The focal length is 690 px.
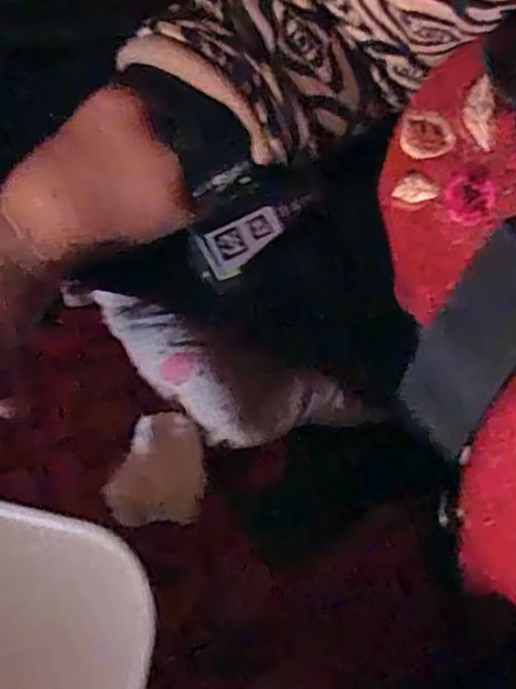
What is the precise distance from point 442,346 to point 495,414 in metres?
0.03

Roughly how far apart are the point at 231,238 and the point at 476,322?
0.12 m

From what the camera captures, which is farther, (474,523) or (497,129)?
(474,523)

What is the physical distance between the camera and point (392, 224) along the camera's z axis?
29.2 centimetres

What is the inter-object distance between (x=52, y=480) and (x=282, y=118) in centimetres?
25.6

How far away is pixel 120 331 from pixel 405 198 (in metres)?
0.21

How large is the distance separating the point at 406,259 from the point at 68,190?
6.00 inches

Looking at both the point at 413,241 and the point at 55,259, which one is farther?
the point at 55,259

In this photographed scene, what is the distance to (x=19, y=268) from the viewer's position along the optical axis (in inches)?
12.16

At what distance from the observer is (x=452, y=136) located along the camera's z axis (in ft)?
0.83

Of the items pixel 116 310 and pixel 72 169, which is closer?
pixel 72 169

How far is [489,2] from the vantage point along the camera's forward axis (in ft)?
0.81

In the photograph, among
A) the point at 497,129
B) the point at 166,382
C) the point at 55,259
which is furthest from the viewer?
the point at 166,382

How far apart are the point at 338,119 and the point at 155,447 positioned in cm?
20.5

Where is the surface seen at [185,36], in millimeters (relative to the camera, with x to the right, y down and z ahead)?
(-34, -145, 303)

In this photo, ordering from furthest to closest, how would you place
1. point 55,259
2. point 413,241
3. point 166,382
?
point 166,382
point 55,259
point 413,241

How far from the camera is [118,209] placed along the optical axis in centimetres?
31.1

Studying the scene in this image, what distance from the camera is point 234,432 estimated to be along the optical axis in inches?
15.64

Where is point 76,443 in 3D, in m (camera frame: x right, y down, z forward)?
(-0.110, 0.055, 0.442)

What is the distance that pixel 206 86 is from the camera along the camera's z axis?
30.1 cm

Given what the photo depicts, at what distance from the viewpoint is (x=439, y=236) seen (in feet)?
0.85

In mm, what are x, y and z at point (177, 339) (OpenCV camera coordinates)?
(-46, -6, 410)

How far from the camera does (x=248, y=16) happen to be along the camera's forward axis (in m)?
0.30
